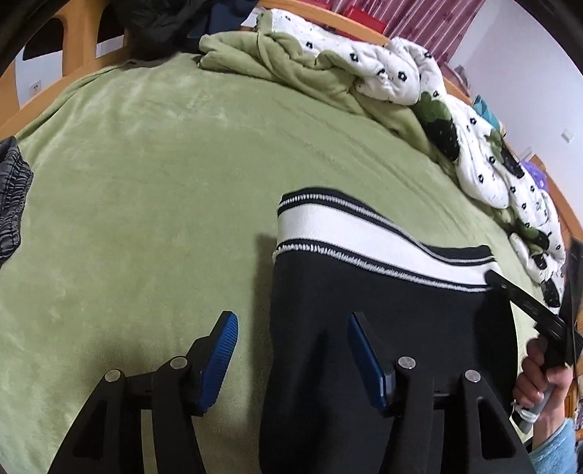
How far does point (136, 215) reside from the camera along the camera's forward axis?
7.60 inches

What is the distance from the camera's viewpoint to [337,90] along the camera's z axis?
1.625 feet

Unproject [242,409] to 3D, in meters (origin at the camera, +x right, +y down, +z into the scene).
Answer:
(-0.035, 0.121, 0.134)

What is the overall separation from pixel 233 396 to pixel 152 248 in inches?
5.46

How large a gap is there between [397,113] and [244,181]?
19.54 inches

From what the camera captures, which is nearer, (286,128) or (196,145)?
(196,145)

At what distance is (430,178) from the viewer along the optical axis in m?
0.50

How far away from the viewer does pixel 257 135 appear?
33.1 centimetres

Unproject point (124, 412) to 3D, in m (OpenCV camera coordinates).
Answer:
(-0.052, 0.052, 0.044)

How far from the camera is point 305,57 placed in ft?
1.48

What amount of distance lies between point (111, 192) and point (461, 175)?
2.556 feet

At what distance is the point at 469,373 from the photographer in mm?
59

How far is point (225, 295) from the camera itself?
182 millimetres

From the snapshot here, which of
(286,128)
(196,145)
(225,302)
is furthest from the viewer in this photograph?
(286,128)

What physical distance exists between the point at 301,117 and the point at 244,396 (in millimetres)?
449

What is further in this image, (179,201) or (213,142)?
(213,142)

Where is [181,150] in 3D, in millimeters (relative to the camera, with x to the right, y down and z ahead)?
(-137, -111, 263)

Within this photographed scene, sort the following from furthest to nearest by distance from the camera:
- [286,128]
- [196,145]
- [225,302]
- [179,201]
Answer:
[286,128] > [196,145] > [179,201] > [225,302]

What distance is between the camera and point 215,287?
0.601 ft

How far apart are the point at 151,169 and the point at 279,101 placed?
1.039 ft

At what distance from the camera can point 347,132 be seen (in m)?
0.45

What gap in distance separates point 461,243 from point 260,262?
40.2cm

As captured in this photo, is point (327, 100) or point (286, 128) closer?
point (286, 128)
